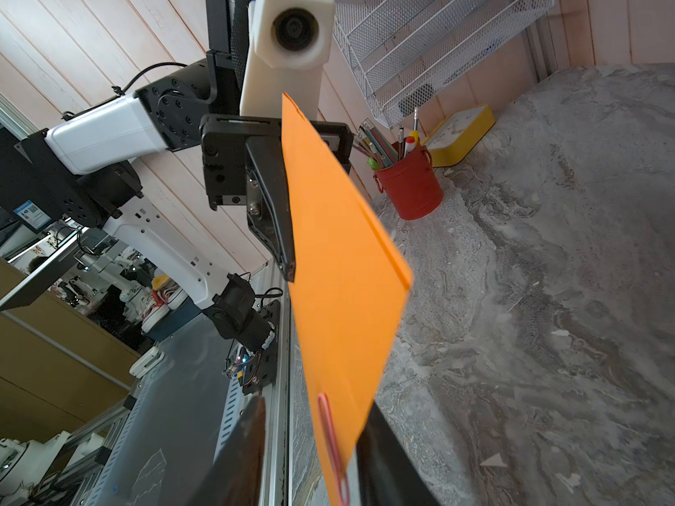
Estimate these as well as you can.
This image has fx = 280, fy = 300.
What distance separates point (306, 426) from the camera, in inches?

15.4 inches

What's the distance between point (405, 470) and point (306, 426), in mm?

375 millimeters

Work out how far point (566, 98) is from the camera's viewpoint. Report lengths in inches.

21.9 inches

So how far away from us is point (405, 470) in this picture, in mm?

65 millimeters

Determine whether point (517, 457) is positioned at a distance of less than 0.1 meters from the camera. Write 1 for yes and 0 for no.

0

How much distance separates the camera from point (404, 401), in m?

0.339 meters

